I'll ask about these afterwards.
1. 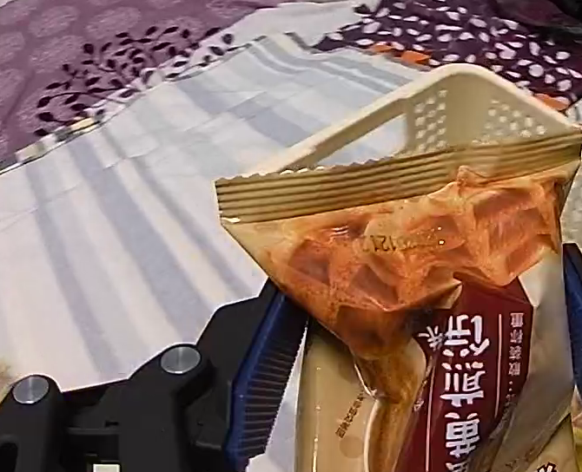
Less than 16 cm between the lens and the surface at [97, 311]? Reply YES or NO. NO.
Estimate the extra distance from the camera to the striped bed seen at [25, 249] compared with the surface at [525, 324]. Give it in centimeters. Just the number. 34.8
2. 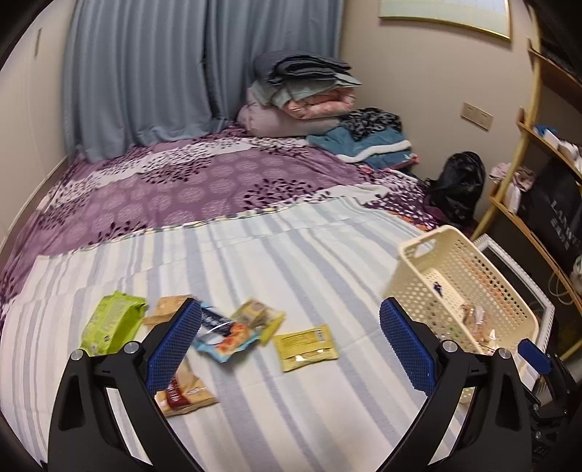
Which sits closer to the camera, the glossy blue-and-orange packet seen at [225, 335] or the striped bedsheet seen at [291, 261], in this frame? glossy blue-and-orange packet
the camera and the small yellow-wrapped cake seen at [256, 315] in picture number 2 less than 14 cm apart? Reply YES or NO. NO.
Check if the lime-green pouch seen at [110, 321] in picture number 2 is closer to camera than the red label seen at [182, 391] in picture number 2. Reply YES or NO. NO.
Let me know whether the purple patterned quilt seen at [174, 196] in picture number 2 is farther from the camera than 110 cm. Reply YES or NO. NO.
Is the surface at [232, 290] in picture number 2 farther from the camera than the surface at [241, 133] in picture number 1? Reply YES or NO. NO.
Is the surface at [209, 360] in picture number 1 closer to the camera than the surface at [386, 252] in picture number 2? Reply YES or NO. YES.
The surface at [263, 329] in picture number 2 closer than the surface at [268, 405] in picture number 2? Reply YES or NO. NO.
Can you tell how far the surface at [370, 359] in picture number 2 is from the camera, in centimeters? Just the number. 26.6
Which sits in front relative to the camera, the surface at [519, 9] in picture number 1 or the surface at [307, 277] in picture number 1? surface at [307, 277] in picture number 1
